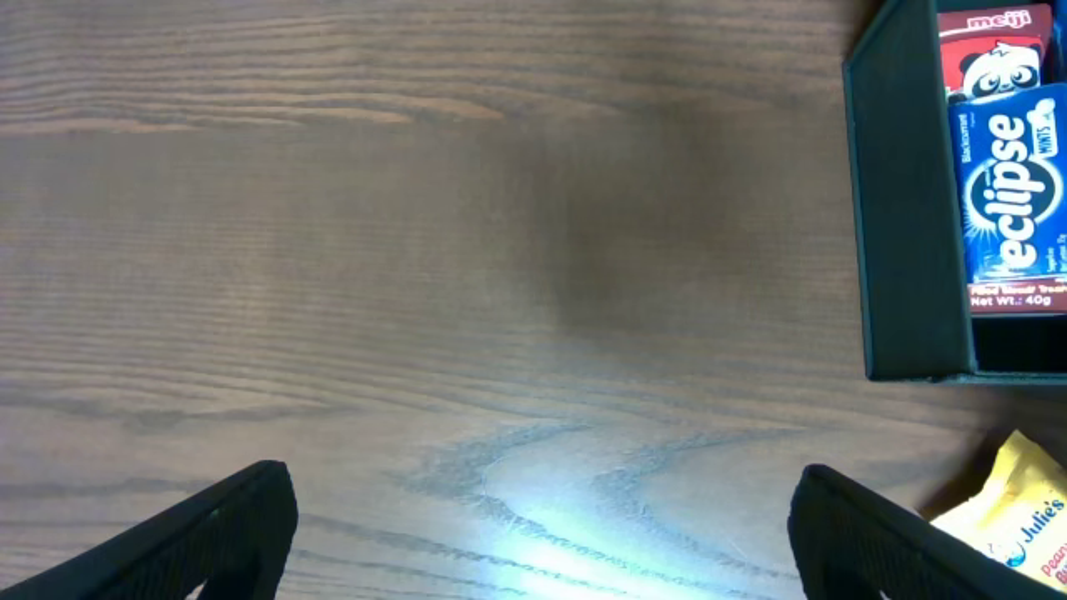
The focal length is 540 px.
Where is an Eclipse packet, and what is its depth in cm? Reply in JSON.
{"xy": [1006, 127], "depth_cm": 21.6}
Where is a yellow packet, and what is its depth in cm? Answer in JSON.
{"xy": [1009, 522], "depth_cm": 24.7}
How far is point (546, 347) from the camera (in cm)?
30.7
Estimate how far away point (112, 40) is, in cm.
38.6
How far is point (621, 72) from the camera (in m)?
0.327
